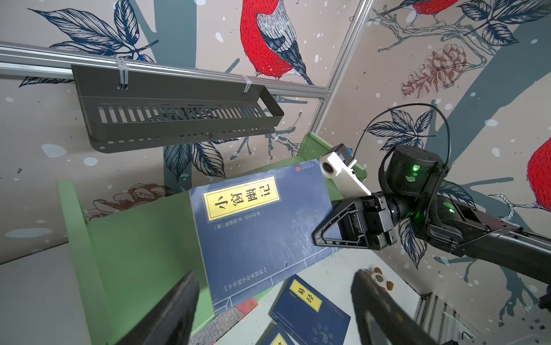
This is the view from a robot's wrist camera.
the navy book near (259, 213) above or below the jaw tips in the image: above
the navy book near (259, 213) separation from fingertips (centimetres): 14.6
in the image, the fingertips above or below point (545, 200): below
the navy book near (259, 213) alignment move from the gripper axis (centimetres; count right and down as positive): (-1.6, 6.6)
